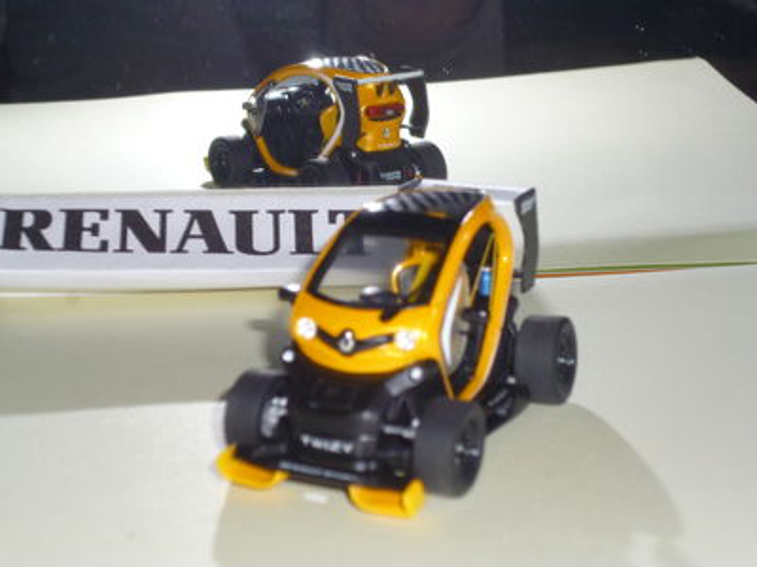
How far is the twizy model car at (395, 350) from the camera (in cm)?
24.9
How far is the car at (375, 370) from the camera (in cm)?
24.9
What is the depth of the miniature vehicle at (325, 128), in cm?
41.2
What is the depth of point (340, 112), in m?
0.39
